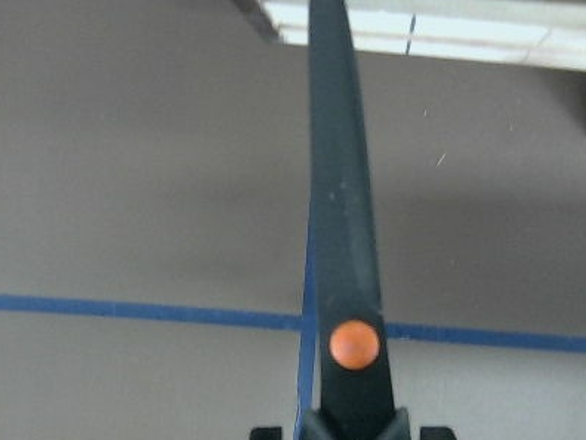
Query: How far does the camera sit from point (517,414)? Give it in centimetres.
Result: 42.0 cm.
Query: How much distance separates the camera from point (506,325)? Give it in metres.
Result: It's roughly 0.420 m from the lens.
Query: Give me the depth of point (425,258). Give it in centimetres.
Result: About 42.2 cm.
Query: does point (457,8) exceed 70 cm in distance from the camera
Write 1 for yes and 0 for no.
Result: 0
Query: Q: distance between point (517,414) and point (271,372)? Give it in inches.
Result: roughly 6.2 in
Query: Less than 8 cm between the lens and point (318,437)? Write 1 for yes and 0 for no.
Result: 0
